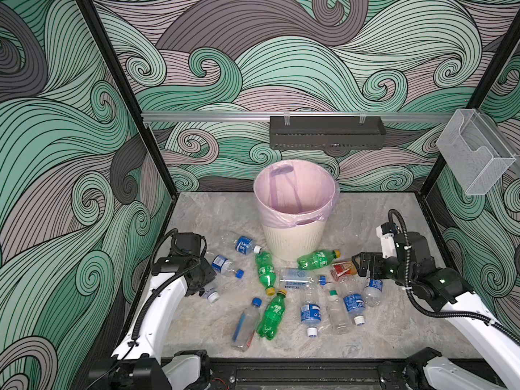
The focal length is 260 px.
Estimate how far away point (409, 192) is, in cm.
124.9
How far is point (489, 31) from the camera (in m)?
0.772
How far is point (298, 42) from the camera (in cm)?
79.2
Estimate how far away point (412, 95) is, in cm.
92.6
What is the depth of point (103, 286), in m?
0.809
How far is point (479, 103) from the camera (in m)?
0.913
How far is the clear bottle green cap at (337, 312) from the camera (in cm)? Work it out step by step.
Physical size ≈ 13.9 cm
Edges: (331, 290), (343, 334)
Size in pixels = √((343 - 331)² + (334 - 290)²) = 46 px
Distance = focal length × physical size / size in pixels = 260 × 13.9 / 46 = 78.6 cm
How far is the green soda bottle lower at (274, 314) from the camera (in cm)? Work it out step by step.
Physical size ≈ 16.4 cm
Edges: (262, 337), (285, 290)
Size in pixels = √((285 - 262)² + (337 - 290)²) = 52 px
Distance = focal length × physical size / size in pixels = 260 × 16.4 / 52 = 82.0 cm
